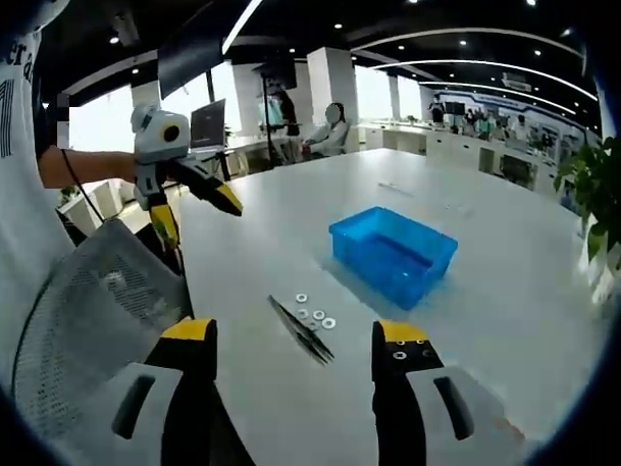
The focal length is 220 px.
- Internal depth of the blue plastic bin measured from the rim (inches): 2
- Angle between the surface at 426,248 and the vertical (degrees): 9
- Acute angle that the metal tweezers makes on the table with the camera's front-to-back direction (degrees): 35
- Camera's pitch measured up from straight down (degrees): 60
